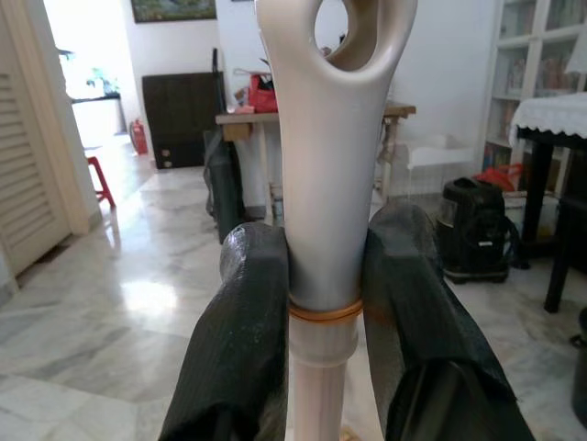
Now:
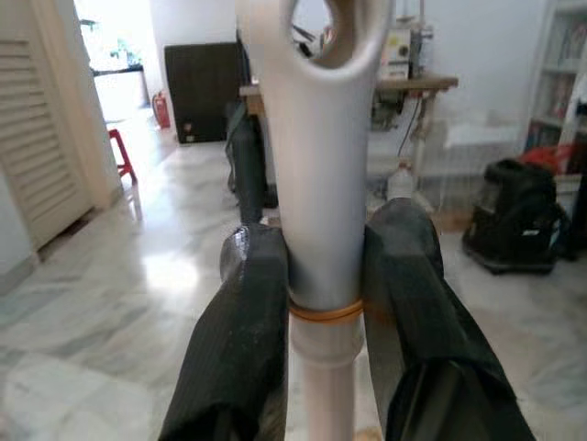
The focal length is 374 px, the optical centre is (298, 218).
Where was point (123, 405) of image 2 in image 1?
[107, 420]
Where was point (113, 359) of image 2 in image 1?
[96, 378]
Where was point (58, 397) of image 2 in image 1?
[41, 417]
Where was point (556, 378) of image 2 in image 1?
[508, 372]
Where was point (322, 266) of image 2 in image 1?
moved
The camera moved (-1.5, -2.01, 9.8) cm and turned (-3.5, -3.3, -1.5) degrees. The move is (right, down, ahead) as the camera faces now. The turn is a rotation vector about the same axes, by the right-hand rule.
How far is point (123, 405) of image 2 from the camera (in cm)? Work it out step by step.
Match in image 1: (107, 420)
Lens distortion: small
Corrected for the turn = (107, 420) rotated by (3.5, 3.3, 1.5) degrees = (134, 382)
Disparity in y = 382 - 405 = -23 px
Pixels from centre = 382 - 218 = 164 px
Depth = (focal length * move down - pixels from centre * move ahead) / disparity = (374 * (-2.01) - 164 * 9.8) / (-23) = (-751.74 - 1607.2) / (-23) = -2358.94 / (-23) = 102.6 cm
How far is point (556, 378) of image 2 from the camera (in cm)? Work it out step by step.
Match in image 1: (508, 372)
Lens distortion: small
Corrected for the turn = (508, 372) rotated by (3.5, 3.3, 1.5) degrees = (528, 356)
Disparity in x = 528 - 556 = -28 px
Pixels from centre = 528 - 298 = 230 px
Depth = (focal length * move right - pixels from centre * move ahead) / disparity = (374 * (-1.5) - 230 * 9.8) / (-28) = (-561 - 2254) / (-28) = -2815 / (-28) = 100.5 cm
